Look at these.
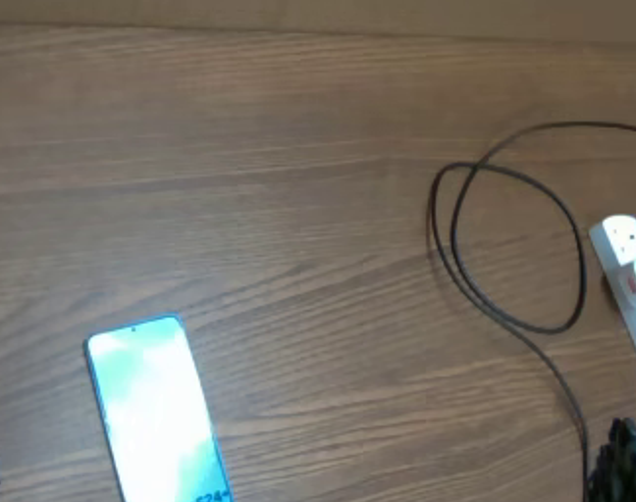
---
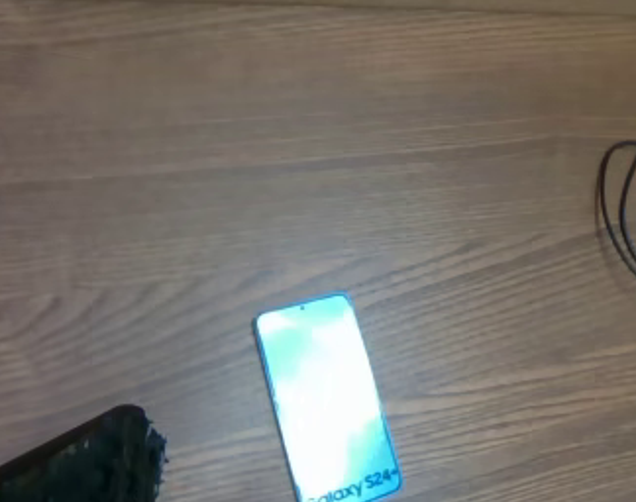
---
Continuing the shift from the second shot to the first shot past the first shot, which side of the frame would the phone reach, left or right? left
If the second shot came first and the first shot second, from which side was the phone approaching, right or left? right
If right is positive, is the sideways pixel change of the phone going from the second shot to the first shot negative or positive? negative
